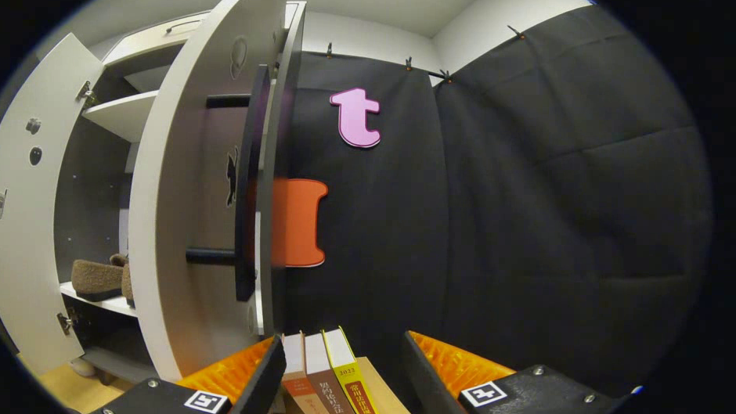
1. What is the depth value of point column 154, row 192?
8.0 cm
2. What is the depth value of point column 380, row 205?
95.0 cm
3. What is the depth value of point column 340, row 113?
96.1 cm
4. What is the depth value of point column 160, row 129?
8.3 cm
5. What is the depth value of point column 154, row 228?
7.9 cm
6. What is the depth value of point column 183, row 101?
9.3 cm
